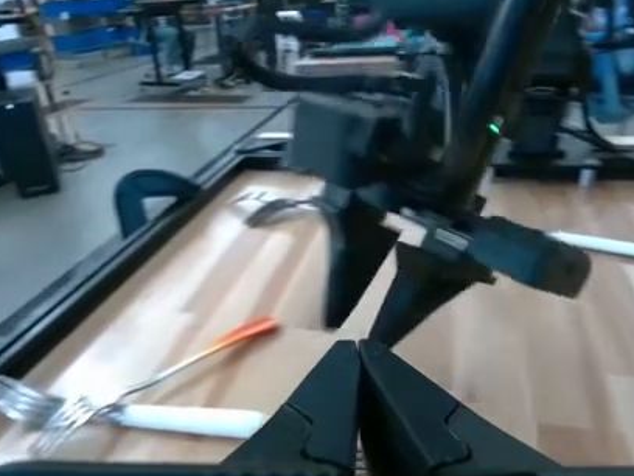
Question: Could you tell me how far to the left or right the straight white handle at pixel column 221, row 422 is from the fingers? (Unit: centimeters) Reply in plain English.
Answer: The side offset from the fingertips to the straight white handle at pixel column 221, row 422 works out to 6.3 cm to the left.

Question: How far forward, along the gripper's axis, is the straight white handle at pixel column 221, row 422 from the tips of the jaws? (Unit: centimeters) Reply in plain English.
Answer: Along where the gripper points, the separation between its tips and the straight white handle at pixel column 221, row 422 is 14.0 cm.

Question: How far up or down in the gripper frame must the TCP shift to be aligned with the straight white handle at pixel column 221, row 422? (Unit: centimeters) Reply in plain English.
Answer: Seen from the wrist camera, the straight white handle at pixel column 221, row 422 sits off the gripper axis vertically, at 11.7 cm down.

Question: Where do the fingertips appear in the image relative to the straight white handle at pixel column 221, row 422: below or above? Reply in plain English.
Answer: In the image, the fingertips are above the straight white handle at pixel column 221, row 422.

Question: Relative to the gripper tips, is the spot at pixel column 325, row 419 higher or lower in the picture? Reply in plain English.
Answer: The spot at pixel column 325, row 419 is lower in the picture.

